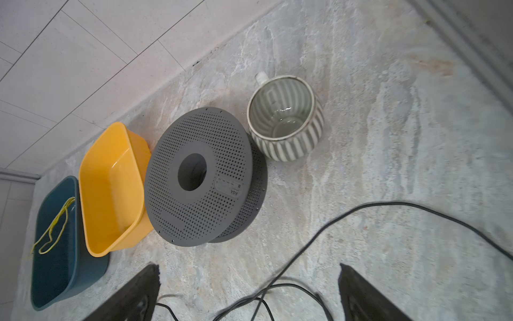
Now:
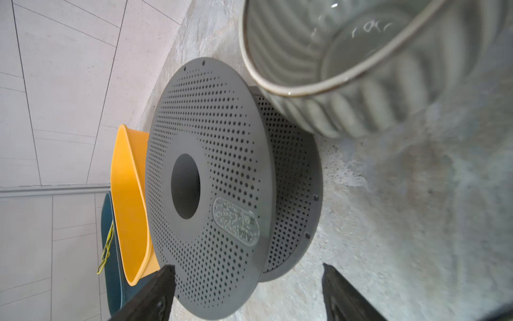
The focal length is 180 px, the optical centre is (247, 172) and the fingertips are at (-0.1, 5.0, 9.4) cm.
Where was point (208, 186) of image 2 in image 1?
[213, 171]
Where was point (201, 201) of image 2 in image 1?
[206, 179]
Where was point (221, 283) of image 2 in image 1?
[215, 219]
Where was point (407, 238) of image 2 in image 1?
[297, 206]
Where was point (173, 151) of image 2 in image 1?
[186, 150]
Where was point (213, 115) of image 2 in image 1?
[223, 137]
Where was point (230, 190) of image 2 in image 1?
[229, 173]
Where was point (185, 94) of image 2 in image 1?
[204, 122]
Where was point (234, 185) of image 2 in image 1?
[232, 170]
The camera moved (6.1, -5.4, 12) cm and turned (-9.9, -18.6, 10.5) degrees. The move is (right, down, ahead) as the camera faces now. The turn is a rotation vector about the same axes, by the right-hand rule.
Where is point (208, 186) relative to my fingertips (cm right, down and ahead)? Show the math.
Same point in image 1: (213, 171)
Lens distortion: small
Corrected for the turn = (213, 171) rotated by (9.9, 18.6, -10.5) degrees = (269, 140)
Parallax in x = 269 - 208 = 61 px
Pixels from centre = 269 - 247 = 22 px
Depth = (focal length * move right - pixels from centre * move ahead) / parallax = (180 * 6.1 - 22 * 12) / 61 = (1098 - 264) / 61 = 834 / 61 = 13.7 cm
Right of the camera = (x - centre x) * depth / focal length = (208 - 247) * 13.7 / 180 = -3.0 cm
Down from the camera = (y - centre y) * depth / focal length = (186 - 172) * 13.7 / 180 = 1.1 cm
From the fingertips = (right, down, depth) - fingertips = (-3.0, 1.1, 13.7) - (-0.1, 5.0, 9.4) = (-2.9, -3.9, 4.3) cm
If I closed now, would that point be between the fingertips? no
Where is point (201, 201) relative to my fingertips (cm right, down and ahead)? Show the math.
Same point in image 1: (206, 179)
Lens distortion: small
Corrected for the turn = (206, 179) rotated by (9.9, 18.6, -10.5) degrees = (264, 150)
Parallax in x = 264 - 201 = 63 px
Pixels from centre = 264 - 247 = 17 px
Depth = (focal length * move right - pixels from centre * move ahead) / parallax = (180 * 6.1 - 17 * 12) / 63 = (1098 - 204) / 63 = 894 / 63 = 14.2 cm
Right of the camera ~ -3.6 cm
Down from the camera ~ 2.1 cm
From the fingertips = (right, down, depth) - fingertips = (-3.6, 2.1, 14.2) - (-0.1, 5.0, 9.4) = (-3.5, -2.9, 4.8) cm
If I closed now, would that point be between the fingertips? no
